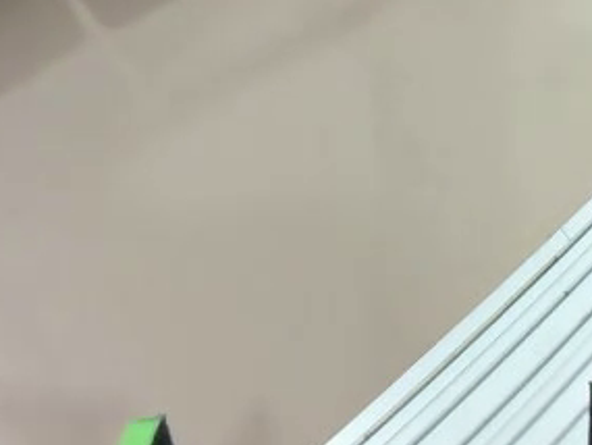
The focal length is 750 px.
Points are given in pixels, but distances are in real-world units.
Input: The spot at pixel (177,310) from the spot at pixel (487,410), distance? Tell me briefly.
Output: Roughly 12.2 inches.
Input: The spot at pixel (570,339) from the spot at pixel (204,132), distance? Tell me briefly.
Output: Roughly 15.3 inches.
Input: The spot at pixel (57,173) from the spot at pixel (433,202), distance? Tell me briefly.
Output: Roughly 9.3 inches.
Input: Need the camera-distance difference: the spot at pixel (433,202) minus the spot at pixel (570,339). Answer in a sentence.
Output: I'd say -6.3 inches.
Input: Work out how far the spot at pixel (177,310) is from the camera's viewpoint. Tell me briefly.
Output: Estimated at 16.8 inches.
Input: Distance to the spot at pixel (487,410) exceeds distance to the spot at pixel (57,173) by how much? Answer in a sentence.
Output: Depth difference is 7.2 inches.
